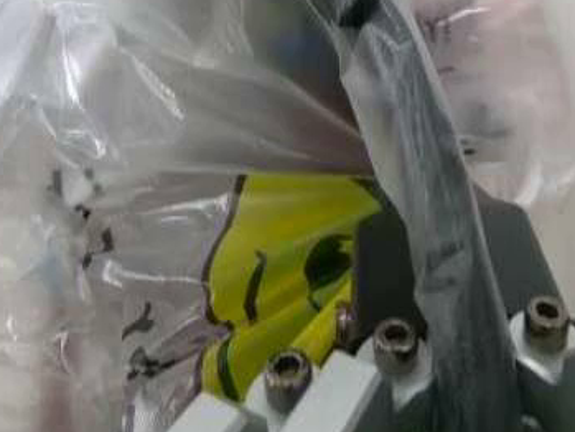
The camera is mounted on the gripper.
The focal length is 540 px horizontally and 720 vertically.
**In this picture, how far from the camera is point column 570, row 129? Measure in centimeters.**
It's 34 cm away.

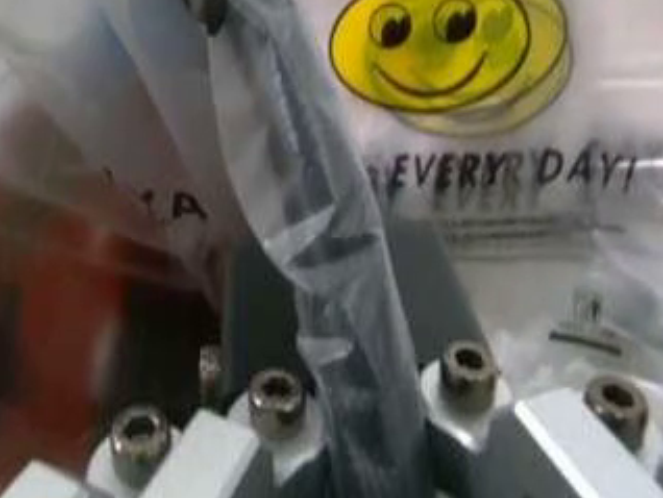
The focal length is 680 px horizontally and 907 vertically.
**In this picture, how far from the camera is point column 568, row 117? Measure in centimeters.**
It's 38 cm away.

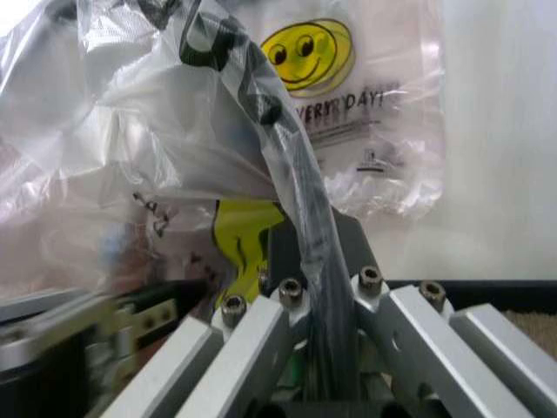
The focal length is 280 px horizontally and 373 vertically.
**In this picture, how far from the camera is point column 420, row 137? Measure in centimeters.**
It's 34 cm away.

